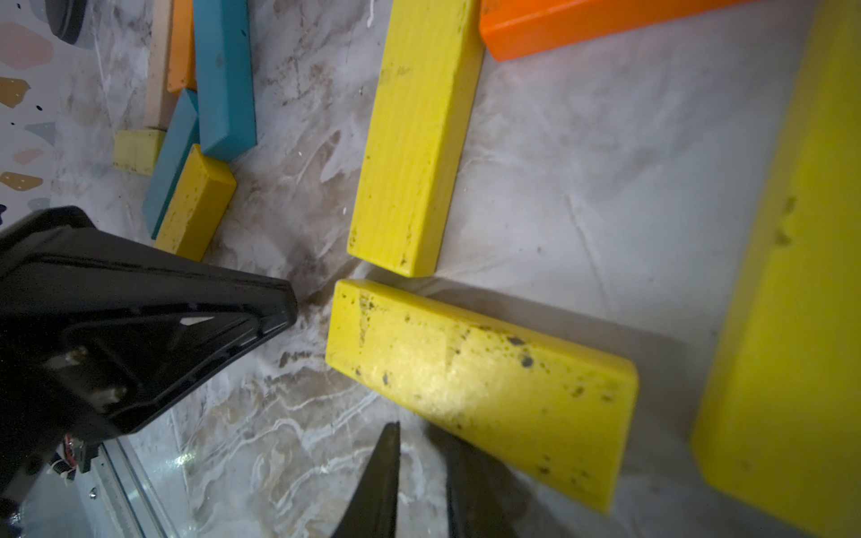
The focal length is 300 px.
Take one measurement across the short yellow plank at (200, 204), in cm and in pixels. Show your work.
Actual size ≈ 3.2 cm
Endpoints: (173, 194), (223, 213)
Size in the image = √((223 − 173)² + (213 − 194)²) = 53 px
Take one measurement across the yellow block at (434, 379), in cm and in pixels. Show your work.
Actual size ≈ 8.7 cm
Endpoints: (327, 347), (626, 438)
Size in the image = √((626 − 327)² + (438 − 347)²) = 313 px
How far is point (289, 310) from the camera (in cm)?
12.0
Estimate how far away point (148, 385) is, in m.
0.12
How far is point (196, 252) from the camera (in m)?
0.18
